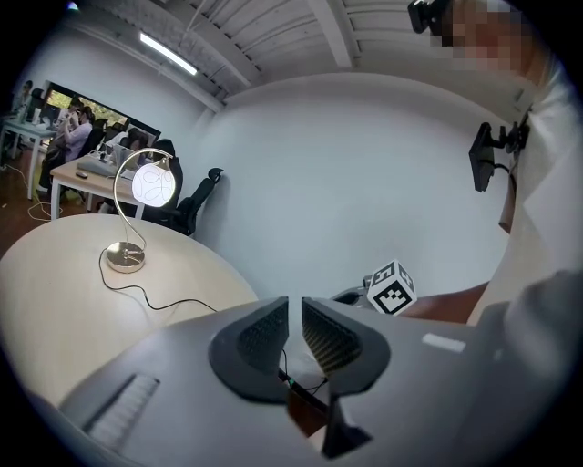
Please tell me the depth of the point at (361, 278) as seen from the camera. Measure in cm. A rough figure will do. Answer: About 72cm.
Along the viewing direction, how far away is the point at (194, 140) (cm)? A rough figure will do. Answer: About 246cm.
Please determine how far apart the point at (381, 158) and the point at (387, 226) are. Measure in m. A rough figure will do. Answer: About 0.46m.
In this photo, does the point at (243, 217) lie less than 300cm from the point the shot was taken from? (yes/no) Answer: Yes.
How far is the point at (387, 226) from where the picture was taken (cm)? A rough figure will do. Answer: About 70cm.
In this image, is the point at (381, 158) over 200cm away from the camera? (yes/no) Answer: No.
